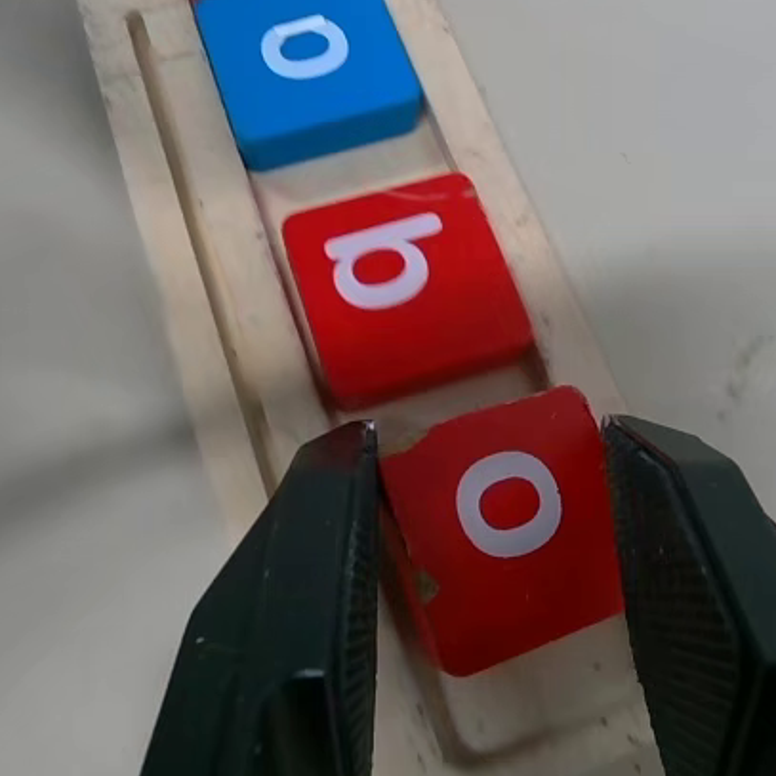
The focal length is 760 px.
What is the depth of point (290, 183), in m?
0.123
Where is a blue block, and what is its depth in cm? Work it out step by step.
Location: (309, 61)
Edge pixels: (219, 88), (399, 39)
Span in pixels = √((399 - 219)² + (88 - 39)²) = 187 px
Real span ≈ 3.1 cm
Distance from the camera = focal length × real span / span in pixels = 760 × 3.1 / 187 = 12.6 cm
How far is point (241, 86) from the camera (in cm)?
12.2
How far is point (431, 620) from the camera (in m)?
0.089
